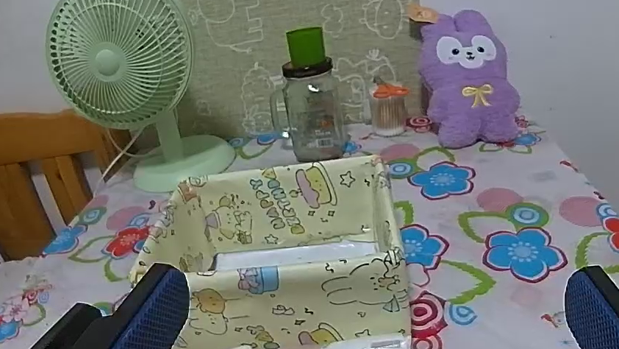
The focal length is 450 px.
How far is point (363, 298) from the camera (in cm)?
29.1
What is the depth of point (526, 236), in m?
0.431
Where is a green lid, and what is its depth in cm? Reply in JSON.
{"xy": [306, 47], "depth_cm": 59.8}
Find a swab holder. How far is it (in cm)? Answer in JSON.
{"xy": [388, 107], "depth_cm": 68.4}
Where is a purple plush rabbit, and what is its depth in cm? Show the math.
Pixel: (469, 81)
Edges: (425, 87), (506, 73)
Size in the image = sqrt((506 - 425)**2 + (87 - 73)**2) = 82 px
Real size ~ 12.3 cm
Depth = focal length * real size / size in the image = 450 * 12.3 / 82 = 67.5 cm
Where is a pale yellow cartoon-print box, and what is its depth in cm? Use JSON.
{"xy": [292, 298], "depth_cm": 28.7}
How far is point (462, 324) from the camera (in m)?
0.336
